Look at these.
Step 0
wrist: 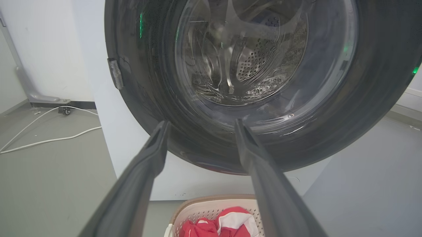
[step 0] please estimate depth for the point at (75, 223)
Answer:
0.455 meters
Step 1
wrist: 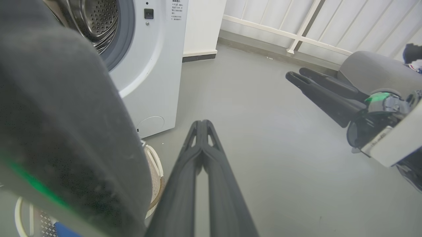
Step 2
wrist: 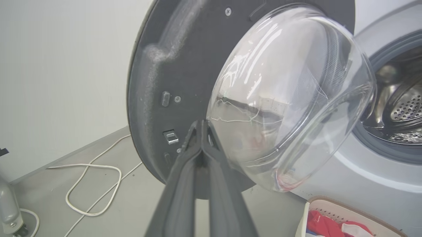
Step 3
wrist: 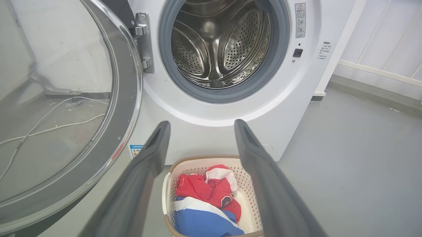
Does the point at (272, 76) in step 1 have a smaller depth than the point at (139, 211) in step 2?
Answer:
no
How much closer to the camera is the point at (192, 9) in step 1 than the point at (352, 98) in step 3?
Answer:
0.326 meters
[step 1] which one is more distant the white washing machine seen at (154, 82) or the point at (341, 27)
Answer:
the point at (341, 27)
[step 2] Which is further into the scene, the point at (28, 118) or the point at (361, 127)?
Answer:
the point at (28, 118)
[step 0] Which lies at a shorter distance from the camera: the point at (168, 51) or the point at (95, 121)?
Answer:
the point at (168, 51)
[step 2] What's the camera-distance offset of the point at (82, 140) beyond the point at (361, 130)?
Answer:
0.366 meters
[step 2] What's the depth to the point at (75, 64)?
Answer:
0.662 meters
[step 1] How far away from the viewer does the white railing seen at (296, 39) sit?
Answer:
1.673 meters
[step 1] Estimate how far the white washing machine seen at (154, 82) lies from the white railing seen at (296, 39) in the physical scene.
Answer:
1.730 meters
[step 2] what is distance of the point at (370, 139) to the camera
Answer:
0.448 meters
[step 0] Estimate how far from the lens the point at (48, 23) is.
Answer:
0.700 meters
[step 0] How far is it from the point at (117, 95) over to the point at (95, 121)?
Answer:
0.721 meters
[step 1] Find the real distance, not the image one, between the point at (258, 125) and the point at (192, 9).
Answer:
0.835 meters
